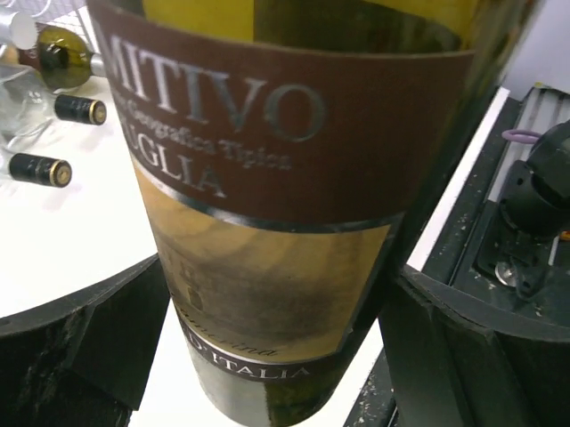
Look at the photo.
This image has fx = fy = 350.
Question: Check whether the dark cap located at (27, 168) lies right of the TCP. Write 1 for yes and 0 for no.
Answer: 0

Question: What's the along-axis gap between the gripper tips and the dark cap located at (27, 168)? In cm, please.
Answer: 17.4 cm

